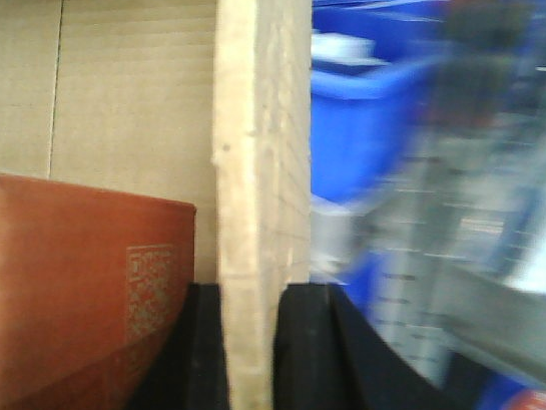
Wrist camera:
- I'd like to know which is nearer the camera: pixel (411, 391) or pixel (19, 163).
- pixel (411, 391)
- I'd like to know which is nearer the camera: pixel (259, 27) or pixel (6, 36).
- pixel (259, 27)
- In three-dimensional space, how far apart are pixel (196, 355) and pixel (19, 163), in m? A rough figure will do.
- 0.26 m
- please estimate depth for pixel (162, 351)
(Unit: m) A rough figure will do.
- 0.09 m
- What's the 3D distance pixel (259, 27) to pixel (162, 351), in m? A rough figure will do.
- 0.06 m
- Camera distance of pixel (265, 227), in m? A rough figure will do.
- 0.08 m
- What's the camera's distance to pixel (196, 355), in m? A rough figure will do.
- 0.08 m
